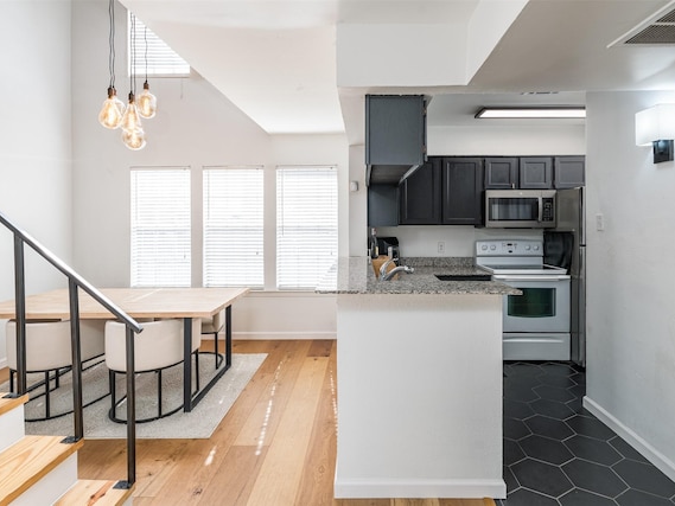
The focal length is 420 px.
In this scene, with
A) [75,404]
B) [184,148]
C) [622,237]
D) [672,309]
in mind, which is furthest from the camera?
[184,148]

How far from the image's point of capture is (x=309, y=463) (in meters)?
2.32

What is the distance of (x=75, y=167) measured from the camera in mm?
4979

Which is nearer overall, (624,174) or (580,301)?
(624,174)

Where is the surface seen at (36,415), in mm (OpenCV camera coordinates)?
(-2124, 1145, 2916)

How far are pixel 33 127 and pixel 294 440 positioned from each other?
13.9 feet

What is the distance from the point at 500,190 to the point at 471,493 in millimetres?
3188

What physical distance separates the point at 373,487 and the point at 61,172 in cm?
483

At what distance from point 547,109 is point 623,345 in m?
2.38

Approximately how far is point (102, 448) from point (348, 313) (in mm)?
1773

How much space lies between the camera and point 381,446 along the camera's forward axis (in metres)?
2.04

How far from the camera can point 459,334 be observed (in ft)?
6.66

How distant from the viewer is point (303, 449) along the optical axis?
2.47m

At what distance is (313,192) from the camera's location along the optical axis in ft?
16.7

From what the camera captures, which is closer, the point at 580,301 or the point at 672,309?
the point at 672,309

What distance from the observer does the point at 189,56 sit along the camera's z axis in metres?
2.72

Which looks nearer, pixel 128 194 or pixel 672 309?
pixel 672 309

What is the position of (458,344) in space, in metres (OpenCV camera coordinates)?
(0.59, 0.44, 2.03)

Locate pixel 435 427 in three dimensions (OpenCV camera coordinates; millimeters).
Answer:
(478, 847, 2036)

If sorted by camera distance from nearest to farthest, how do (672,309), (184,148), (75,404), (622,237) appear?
(75,404) < (672,309) < (622,237) < (184,148)

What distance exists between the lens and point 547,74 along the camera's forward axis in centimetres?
208

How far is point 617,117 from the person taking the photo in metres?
2.65

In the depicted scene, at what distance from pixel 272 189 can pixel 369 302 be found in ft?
10.9
